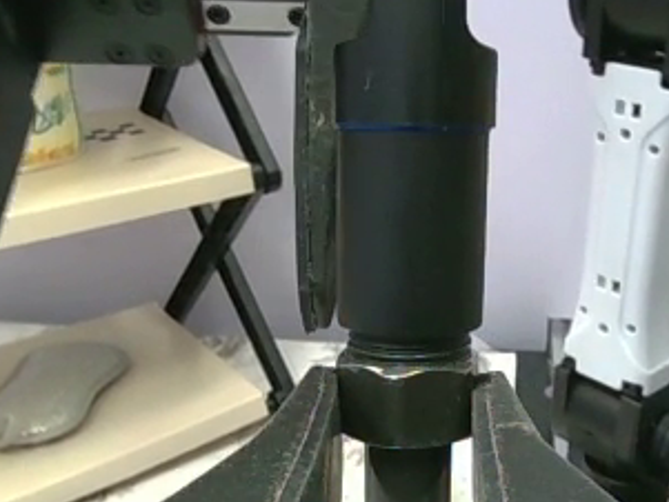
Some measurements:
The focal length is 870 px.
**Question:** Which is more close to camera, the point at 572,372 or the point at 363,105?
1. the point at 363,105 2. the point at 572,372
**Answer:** 1. the point at 363,105

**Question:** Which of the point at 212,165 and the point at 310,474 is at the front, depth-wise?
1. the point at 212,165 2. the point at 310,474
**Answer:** 2. the point at 310,474

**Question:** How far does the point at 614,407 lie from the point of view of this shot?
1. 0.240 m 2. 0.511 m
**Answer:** 2. 0.511 m

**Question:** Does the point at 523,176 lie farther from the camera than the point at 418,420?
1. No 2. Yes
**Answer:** 2. Yes

